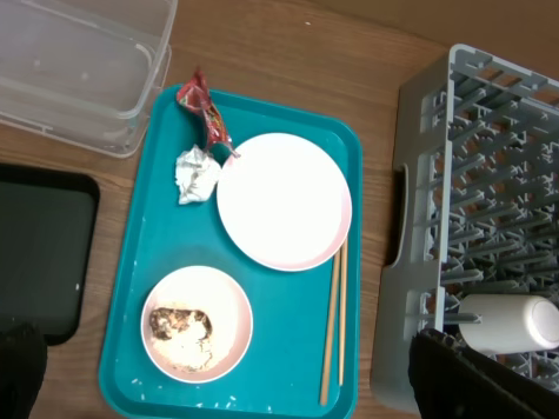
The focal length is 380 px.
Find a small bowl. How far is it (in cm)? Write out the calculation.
Location: (198, 287)
Opposite edges: (197, 266), (197, 383)
Size in the image = 383 − 266 = 117 px
Physical size ≈ 12.6 cm
Distance = focal length × physical size ÷ size in the image = 380 × 12.6 ÷ 117 = 40.9 cm
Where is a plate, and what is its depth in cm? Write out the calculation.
Location: (284, 195)
Opposite edges: (228, 160), (340, 244)
Size in the image = √((340 − 228)² + (244 − 160)²) = 140 px
Physical size ≈ 18.6 cm
Distance = focal length × physical size ÷ size in the image = 380 × 18.6 ÷ 140 = 50.5 cm
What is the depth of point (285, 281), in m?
0.491
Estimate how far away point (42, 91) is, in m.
0.381
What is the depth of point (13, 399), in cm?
8.3
